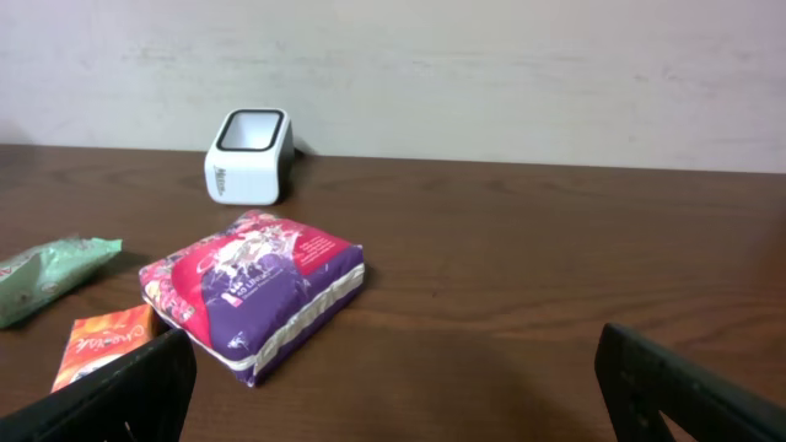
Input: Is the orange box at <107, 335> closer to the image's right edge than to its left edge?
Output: No
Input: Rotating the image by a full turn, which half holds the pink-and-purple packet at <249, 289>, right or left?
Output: Left
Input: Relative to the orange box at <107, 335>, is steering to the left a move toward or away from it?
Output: Toward
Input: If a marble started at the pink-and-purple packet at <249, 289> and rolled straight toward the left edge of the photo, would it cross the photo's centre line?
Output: No
